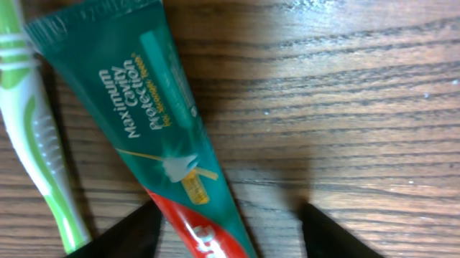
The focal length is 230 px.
<question>Robot, is the tube near (103, 39) under 12 centimeters from your finger tips? Write 1 for yes and 0 for no.</question>
<answer>1</answer>
<question>Lateral shift needed to align the end effector with the green toothbrush near (24, 107)? (in cm)</question>
<answer>5.9 to the left</answer>
<question>The green toothbrush near (24, 107): does the gripper go up or down in its camera picture to point straight at it?</question>
<answer>up</answer>
